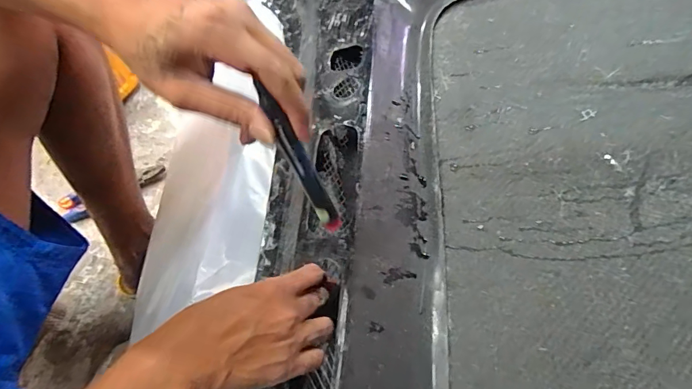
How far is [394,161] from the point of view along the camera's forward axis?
43.7cm

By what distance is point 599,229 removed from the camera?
407 mm

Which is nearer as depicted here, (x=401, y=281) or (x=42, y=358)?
(x=401, y=281)

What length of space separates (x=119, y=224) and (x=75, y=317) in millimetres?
228

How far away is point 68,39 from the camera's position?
43.6 centimetres

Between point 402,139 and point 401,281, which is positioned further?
point 402,139

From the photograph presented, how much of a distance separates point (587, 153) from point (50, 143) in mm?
601

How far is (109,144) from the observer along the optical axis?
51.2 centimetres

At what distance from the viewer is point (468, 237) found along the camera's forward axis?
0.420 meters

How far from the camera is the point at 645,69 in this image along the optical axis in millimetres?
449

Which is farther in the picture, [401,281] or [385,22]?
[385,22]

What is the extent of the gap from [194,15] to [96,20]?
3.28 inches

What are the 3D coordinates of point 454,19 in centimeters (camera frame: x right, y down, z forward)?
(15.2, -24.2, 57.1)

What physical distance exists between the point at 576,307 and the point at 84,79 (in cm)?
54.6

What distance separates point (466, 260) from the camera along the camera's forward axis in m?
0.407

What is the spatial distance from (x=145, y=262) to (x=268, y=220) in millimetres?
263

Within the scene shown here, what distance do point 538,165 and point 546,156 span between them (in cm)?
1.3

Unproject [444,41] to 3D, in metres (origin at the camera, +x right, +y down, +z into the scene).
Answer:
(0.135, -0.208, 0.560)

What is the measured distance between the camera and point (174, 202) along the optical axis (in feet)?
2.053

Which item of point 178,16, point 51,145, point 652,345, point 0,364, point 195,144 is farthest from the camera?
point 195,144

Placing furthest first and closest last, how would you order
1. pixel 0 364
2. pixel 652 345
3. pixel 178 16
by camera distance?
pixel 0 364 > pixel 652 345 > pixel 178 16

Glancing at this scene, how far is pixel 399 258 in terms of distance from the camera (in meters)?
0.387

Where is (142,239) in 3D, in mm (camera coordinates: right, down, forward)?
(-298, 66, 636)
